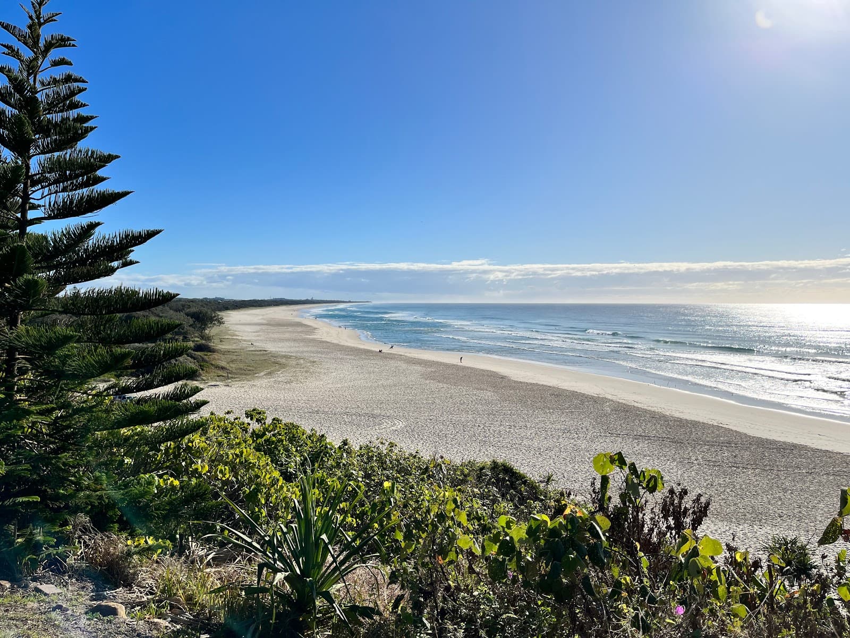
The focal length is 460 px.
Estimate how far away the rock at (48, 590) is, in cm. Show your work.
Opposite edges: (34, 589), (61, 590)
Actual size ≈ 14.3 cm
Size in pixels = √((61 - 34)² + (590 - 589)²) = 27 px
Distance = focal length × actual size / size in pixels = 460 × 14.3 / 27 = 243.6 cm
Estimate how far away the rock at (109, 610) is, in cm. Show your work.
Opposite edges: (89, 609), (126, 611)
Actual size ≈ 18.6 cm
Size in pixels = √((126 - 89)² + (611 - 609)²) = 37 px
Distance = focal length × actual size / size in pixels = 460 × 18.6 / 37 = 231.2 cm
